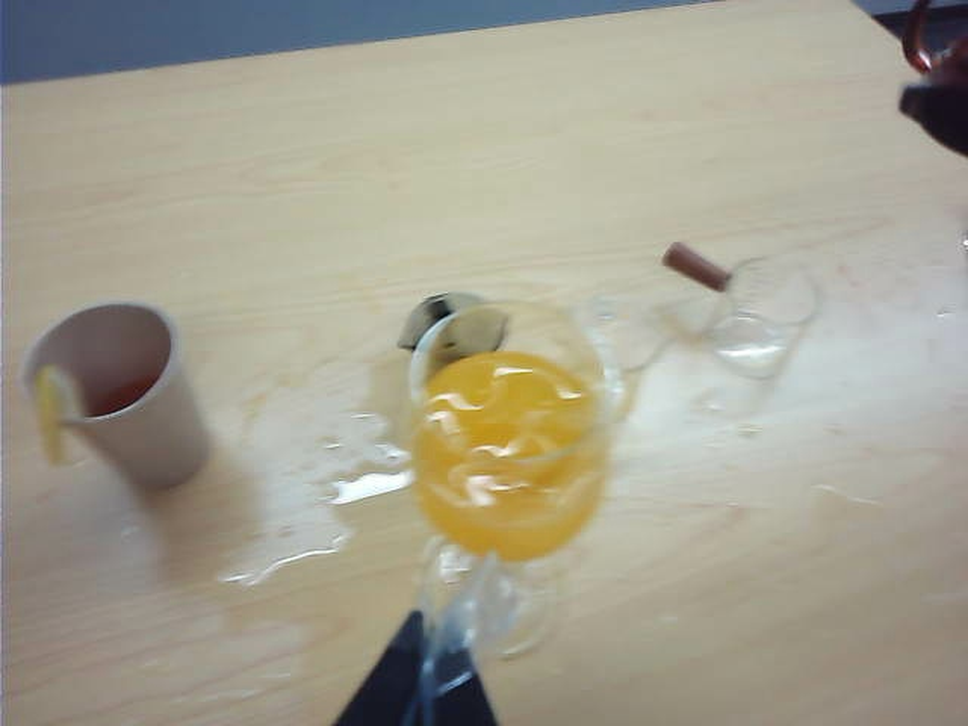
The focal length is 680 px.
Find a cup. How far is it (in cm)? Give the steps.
Location: (115, 351)
Opposite edges: (62, 321), (205, 457)
Apparent span = √((205 - 62)² + (457 - 321)²) = 197 px
Real span ≈ 10.6 cm
Distance = focal length × real span / apparent span = 680 × 10.6 / 197 = 36.6 cm
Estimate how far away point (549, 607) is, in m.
0.371
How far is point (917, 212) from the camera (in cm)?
58.6
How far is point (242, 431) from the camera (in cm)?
43.1
